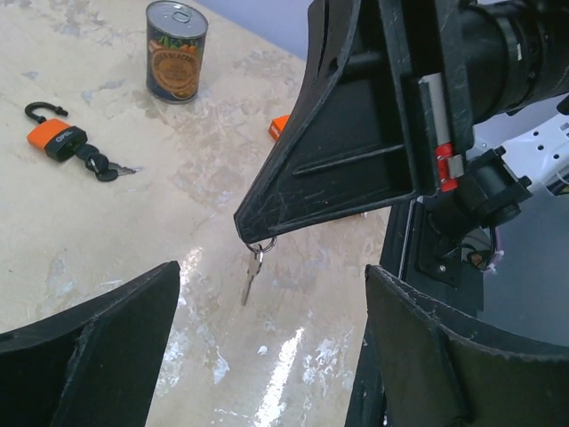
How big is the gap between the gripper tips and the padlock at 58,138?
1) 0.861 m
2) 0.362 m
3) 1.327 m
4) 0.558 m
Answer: 2) 0.362 m
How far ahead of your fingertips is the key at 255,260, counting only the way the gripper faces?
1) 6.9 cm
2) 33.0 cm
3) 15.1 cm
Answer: 3) 15.1 cm
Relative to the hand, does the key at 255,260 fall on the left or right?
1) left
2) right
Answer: 1) left
